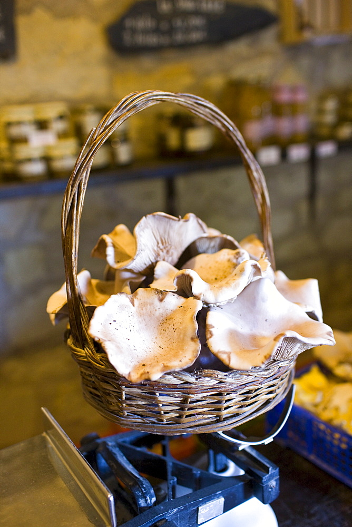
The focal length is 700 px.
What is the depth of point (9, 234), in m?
1.62
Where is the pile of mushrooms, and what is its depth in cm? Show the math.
Pixel: (192, 301)
Endpoints: (55, 292), (331, 330)
Span in pixels = √((331 - 55)² + (330 - 292)²) = 279 px
Actual span ≈ 30.2 cm
Depth = focal length · actual span / span in pixels = 700 · 30.2 / 279 = 75.8 cm
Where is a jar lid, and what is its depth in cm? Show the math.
Pixel: (50, 109)
Endpoints: (34, 111), (68, 108)
Span in pixels = √((68 - 34)² + (111 - 108)²) = 34 px
Actual span ≈ 7.2 cm
Depth = focal length · actual span / span in pixels = 700 · 7.2 / 34 = 148.2 cm
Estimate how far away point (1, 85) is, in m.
1.55
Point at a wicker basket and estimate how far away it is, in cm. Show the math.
Pixel: (172, 388)
Endpoints: (133, 93), (183, 433)
Span in pixels = √((183 - 133)² + (433 - 93)²) = 344 px
Actual span ≈ 36.6 cm
Depth = focal length · actual span / span in pixels = 700 · 36.6 / 344 = 74.5 cm
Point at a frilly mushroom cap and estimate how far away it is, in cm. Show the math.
Pixel: (262, 328)
Endpoints: (206, 329), (328, 326)
Span in pixels = √((328 - 206)² + (329 - 326)²) = 122 px
Actual span ≈ 13.0 cm
Depth = focal length · actual span / span in pixels = 700 · 13.0 / 122 = 74.6 cm
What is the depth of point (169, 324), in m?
0.74
